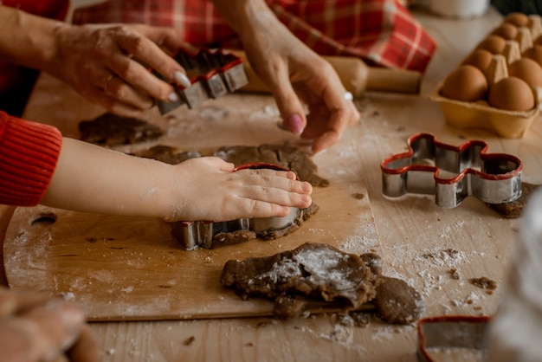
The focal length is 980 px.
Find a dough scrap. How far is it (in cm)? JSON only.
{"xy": [324, 284], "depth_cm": 69.0}
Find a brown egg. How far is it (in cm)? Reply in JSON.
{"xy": [512, 94], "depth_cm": 87.8}
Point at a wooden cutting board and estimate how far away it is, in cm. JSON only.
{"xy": [158, 259], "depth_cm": 74.7}
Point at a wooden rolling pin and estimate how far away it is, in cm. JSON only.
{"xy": [351, 76], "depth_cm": 98.5}
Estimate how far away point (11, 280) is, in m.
0.727
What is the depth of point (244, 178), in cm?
76.1
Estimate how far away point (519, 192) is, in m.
0.797
